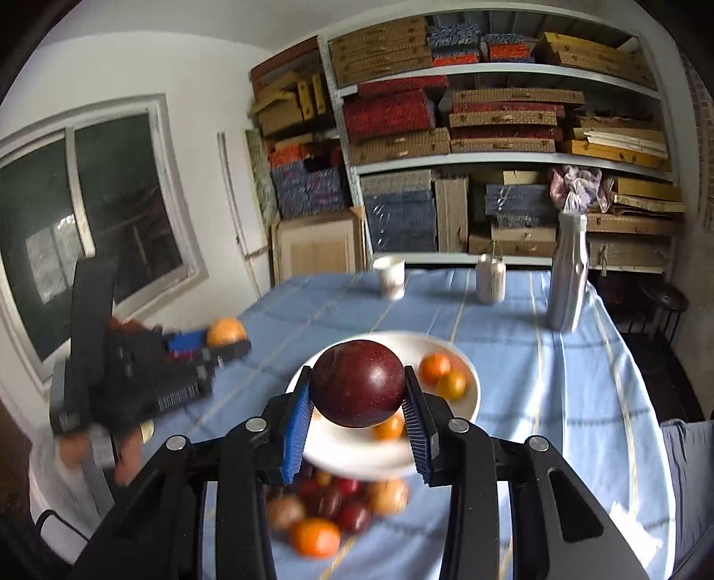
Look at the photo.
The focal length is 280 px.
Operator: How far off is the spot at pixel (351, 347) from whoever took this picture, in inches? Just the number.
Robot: 4.4
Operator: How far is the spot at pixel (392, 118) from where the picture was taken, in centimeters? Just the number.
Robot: 107.6
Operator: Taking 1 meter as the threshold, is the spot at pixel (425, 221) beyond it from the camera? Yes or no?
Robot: Yes
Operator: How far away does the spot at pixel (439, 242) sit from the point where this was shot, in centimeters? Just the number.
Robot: 141.8
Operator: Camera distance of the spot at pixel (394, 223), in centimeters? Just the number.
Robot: 146.5
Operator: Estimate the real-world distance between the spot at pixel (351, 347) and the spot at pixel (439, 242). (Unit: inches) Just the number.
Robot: 56.1
